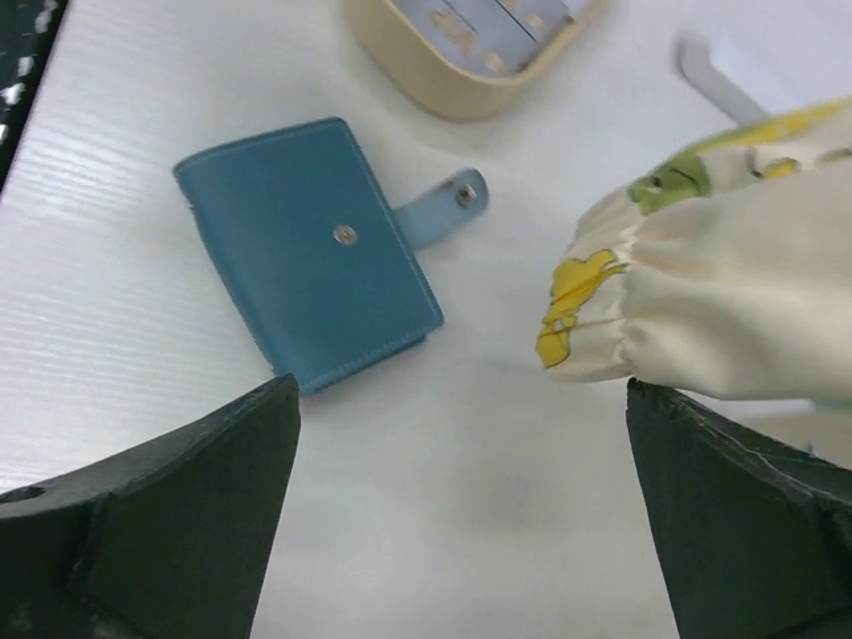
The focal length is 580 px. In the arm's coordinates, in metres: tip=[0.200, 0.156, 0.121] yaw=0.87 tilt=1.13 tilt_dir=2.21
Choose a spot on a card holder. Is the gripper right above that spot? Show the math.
Card holder: pixel (310, 245)
Where the gripper would land: (350, 403)
Error right in the image ~ -0.024 m
Error up in the image ~ 0.063 m
Image right, in the arm's axes = (cos(yaw), sin(yaw)) = (cos(0.87), sin(0.87)) = (0.645, 0.764)
Image up, in the arm's axes = (-sin(yaw), cos(yaw)) = (-0.764, 0.645)
Move = error right * image right + error up * image up = -0.024 * (0.645, 0.764) + 0.063 * (-0.764, 0.645) = (-0.064, 0.022) m
Goal = tip + move = (0.200, 0.156) + (-0.064, 0.022) = (0.136, 0.178) m
Length of the move = sqrt((-0.064)**2 + 0.022**2) = 0.068 m
Lined up (within 0.02 m)? 0.068 >= 0.02, so no
